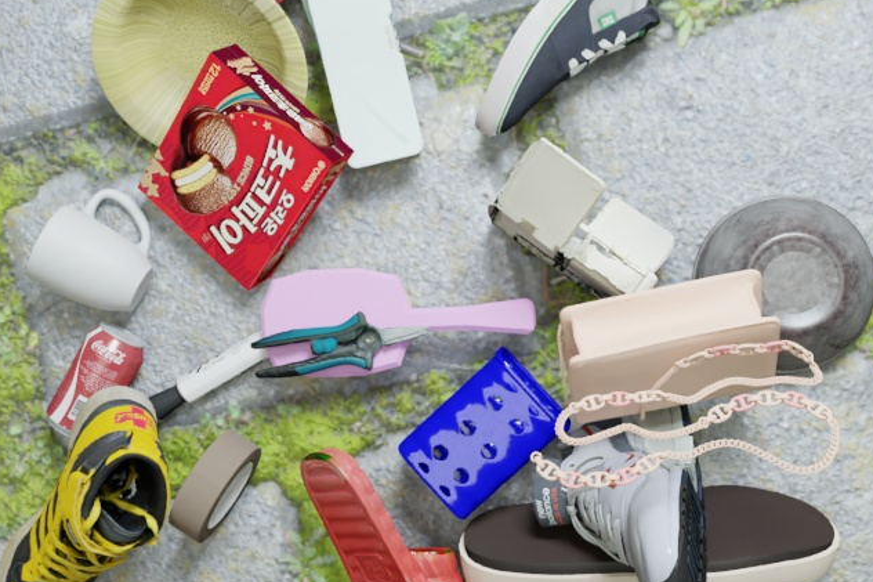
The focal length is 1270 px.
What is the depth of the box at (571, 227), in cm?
97.0
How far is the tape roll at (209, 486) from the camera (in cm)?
106.0
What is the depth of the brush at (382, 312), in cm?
106.0
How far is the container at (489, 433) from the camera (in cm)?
103.0
